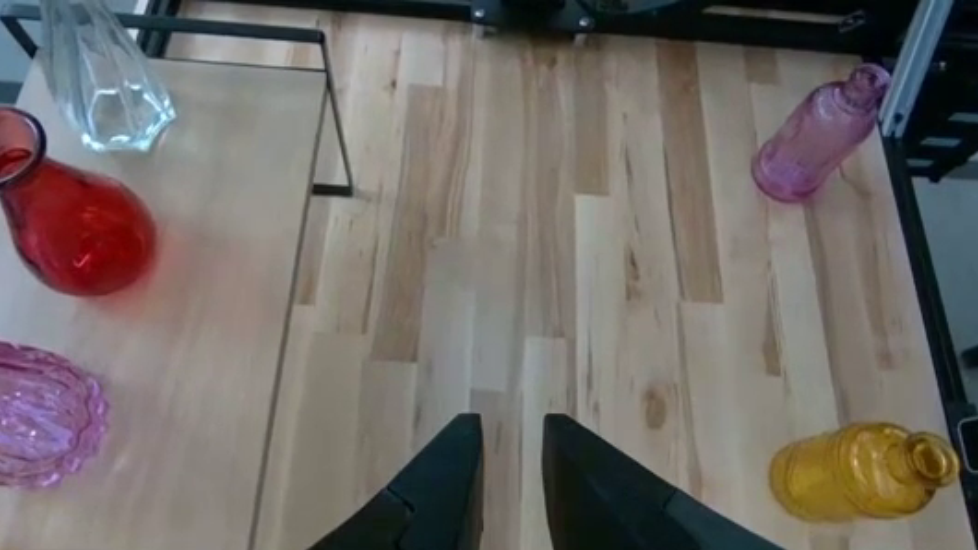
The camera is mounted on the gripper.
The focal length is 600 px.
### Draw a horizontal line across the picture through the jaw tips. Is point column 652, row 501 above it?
no

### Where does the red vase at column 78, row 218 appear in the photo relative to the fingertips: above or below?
above

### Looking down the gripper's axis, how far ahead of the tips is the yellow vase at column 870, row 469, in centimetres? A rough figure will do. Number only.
24

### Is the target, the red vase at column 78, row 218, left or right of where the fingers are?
left

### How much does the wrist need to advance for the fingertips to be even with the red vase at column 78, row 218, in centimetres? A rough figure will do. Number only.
21

